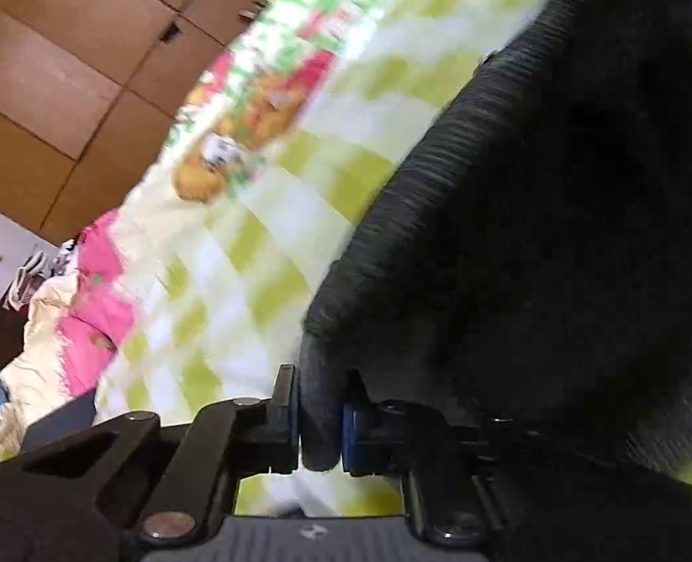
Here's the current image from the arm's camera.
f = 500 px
Please report the distance between the lens and the spot at pixel <118, 128>. [metres]
=> approx. 1.997 m
Is it the case that the spot at pixel <188, 184> is closer to the camera than the spot at pixel <112, 506>?
=> no
the depth at the spot at pixel <149, 397>? [metres]
=> approx. 0.480 m
how far away is the spot at pixel <118, 128> from the spot at pixel <112, 506>
[metres]
=> approx. 2.282 m
Tell which is farther away: the spot at pixel <17, 318> or the spot at pixel <53, 142>.
=> the spot at pixel <53, 142>
